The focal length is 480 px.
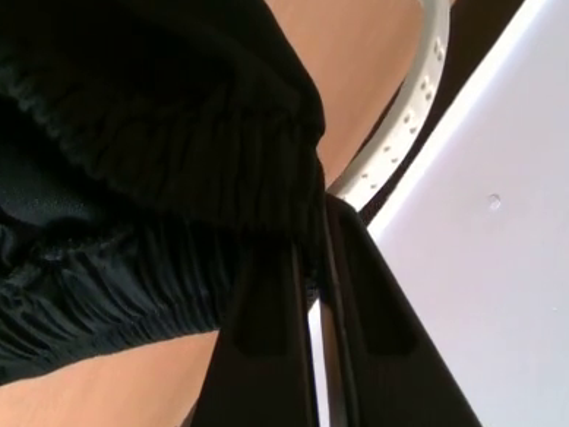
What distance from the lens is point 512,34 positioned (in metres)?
0.595

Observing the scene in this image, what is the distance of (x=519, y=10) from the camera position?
0.595 meters

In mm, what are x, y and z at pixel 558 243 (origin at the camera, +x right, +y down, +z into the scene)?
(279, 31, 489)

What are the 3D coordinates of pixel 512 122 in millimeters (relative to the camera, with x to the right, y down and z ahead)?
(267, -107, 565)

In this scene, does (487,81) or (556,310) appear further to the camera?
(487,81)

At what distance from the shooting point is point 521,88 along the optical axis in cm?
56.9

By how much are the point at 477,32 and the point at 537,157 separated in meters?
0.206

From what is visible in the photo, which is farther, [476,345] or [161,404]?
[161,404]

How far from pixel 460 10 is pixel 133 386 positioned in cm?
75.2

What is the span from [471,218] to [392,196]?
0.408 feet

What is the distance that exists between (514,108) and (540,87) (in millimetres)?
35

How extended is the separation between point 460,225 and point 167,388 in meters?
0.552

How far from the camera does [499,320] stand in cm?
51.3

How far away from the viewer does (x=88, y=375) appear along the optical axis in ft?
2.307

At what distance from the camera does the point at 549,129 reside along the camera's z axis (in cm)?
52.9

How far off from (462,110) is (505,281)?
232mm

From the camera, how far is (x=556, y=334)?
467 millimetres

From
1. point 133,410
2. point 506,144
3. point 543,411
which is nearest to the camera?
point 543,411

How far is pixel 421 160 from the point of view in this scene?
652mm

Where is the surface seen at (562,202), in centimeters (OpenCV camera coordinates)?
(28.8, -1.1, 49.8)

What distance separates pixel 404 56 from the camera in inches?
24.97

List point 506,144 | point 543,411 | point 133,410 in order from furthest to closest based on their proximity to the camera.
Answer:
point 133,410 → point 506,144 → point 543,411

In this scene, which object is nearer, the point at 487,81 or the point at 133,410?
the point at 487,81
